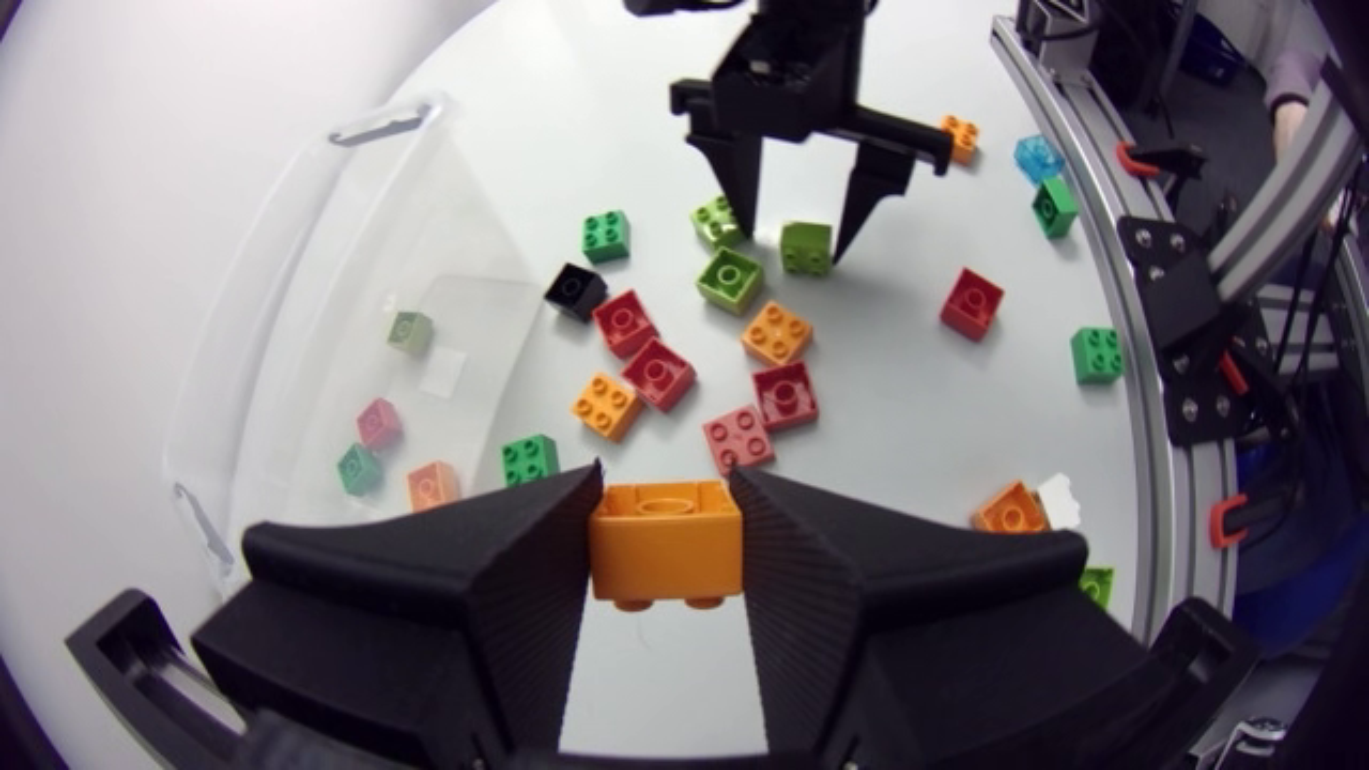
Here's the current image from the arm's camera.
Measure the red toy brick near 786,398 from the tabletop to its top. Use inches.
0.9

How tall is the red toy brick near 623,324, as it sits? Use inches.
0.9

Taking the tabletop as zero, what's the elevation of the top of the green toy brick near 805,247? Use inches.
1.2

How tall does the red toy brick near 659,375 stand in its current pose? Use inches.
0.9

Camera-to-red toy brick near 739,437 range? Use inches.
10.2

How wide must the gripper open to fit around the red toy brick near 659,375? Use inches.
1.5

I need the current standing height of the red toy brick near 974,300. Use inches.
0.9

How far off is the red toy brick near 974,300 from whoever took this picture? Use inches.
10.0

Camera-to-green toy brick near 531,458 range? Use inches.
11.4

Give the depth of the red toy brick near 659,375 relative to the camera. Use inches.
11.7

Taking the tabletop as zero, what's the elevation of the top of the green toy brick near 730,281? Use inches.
0.9

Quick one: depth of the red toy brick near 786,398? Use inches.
10.7

